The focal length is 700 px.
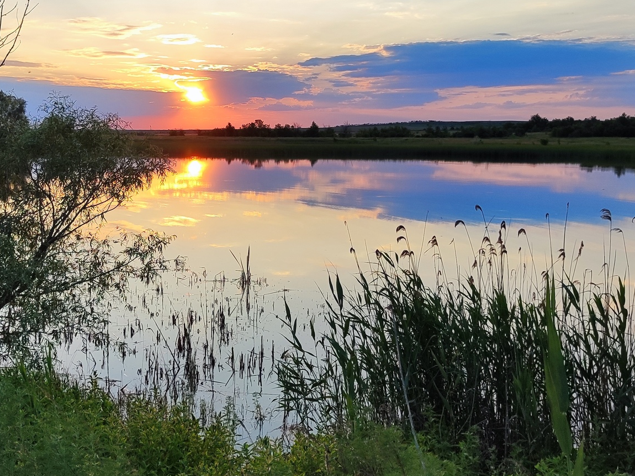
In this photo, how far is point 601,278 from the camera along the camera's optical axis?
16.8 metres

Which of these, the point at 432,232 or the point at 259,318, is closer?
the point at 259,318

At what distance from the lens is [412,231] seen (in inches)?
905

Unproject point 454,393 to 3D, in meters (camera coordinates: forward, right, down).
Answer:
(7.94, 1.47, 1.70)

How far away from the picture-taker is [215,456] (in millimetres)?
5767

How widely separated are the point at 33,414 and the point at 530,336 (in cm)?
528

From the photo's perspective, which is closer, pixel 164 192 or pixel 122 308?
pixel 122 308

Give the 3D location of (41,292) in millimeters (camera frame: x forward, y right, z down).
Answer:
(9852, -4050, 808)

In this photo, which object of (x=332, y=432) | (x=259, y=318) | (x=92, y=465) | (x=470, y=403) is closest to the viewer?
(x=92, y=465)

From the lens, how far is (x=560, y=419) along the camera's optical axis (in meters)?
0.90

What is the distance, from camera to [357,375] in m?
8.19

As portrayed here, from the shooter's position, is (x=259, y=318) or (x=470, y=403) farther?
(x=259, y=318)

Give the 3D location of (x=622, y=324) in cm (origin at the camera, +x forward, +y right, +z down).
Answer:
(719, 288, 83)

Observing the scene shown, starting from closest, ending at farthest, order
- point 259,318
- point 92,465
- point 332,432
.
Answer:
point 92,465
point 332,432
point 259,318

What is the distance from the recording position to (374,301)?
27.6ft

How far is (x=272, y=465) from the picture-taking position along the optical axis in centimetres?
489

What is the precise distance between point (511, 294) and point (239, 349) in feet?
14.7

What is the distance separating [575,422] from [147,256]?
25.2 ft

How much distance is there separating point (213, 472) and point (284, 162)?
6835cm

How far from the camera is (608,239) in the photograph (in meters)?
23.2

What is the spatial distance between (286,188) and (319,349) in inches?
1119

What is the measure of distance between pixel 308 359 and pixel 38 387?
17.3ft

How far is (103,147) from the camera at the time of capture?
1193cm
